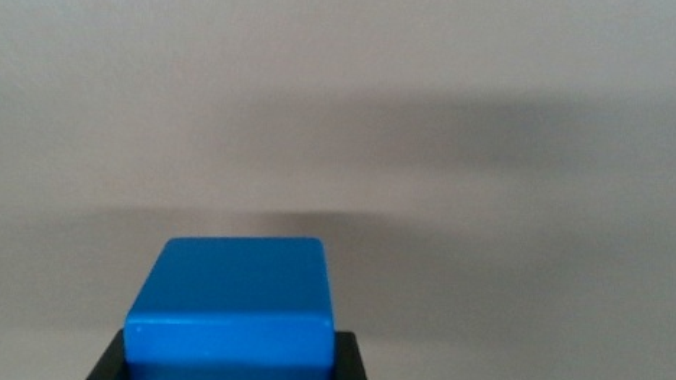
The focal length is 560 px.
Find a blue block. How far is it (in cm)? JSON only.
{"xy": [231, 379], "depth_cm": 13.2}
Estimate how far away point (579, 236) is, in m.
0.233
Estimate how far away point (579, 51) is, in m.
0.215
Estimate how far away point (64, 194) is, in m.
0.237
